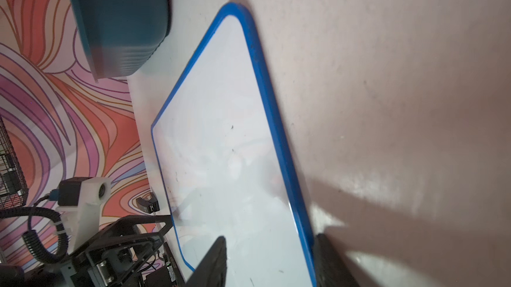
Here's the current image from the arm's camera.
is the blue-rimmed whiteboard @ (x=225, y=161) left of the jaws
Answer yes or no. Yes
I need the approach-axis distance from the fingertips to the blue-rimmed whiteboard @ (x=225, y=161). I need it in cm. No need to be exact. 7
